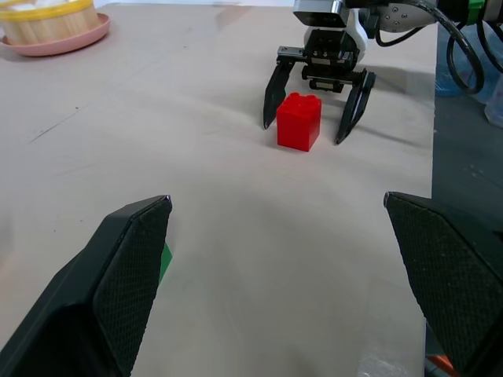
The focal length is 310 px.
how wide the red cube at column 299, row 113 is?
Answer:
38 mm.
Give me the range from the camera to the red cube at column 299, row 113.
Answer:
260 mm.
